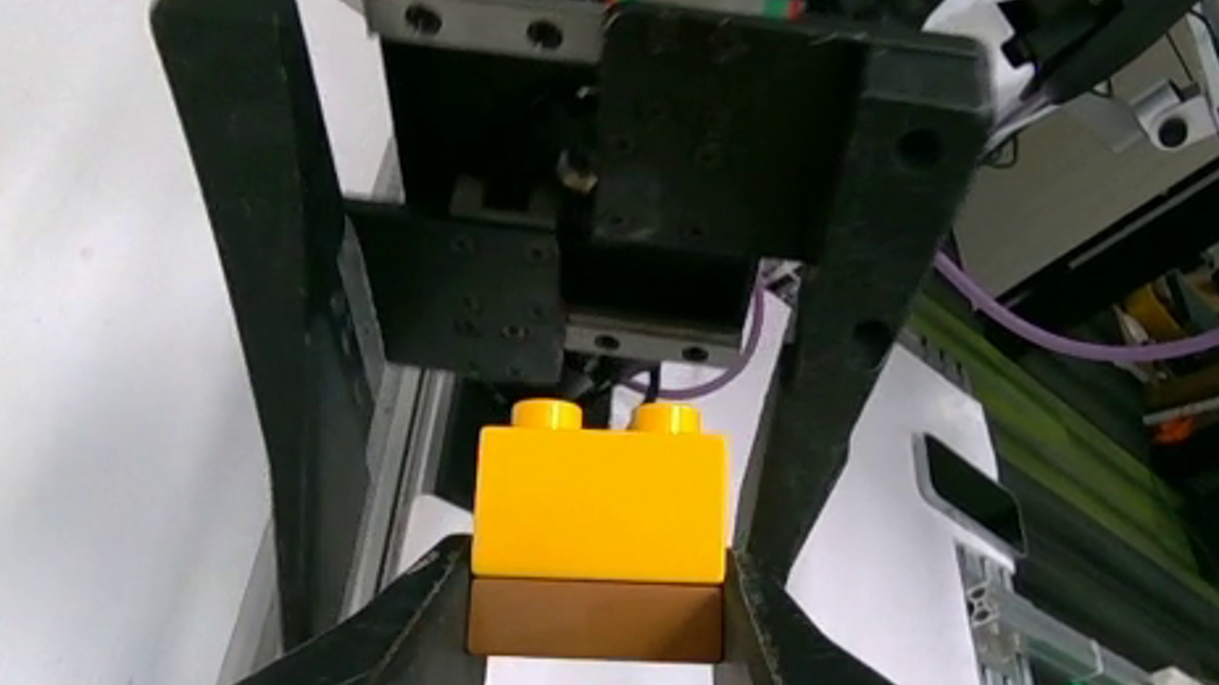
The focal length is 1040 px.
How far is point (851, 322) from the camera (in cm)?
17.5
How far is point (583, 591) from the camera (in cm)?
12.8
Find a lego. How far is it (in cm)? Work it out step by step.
Position in the image: (577, 504)
Opposite edges: (478, 488), (725, 495)
Span in pixels = √((725 − 478)² + (495 − 488)²) = 247 px
Real span ≈ 3.2 cm
Distance from the camera = focal length × real span ÷ span in pixels = 1040 × 3.2 ÷ 247 = 13.5 cm
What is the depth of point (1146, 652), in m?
3.23
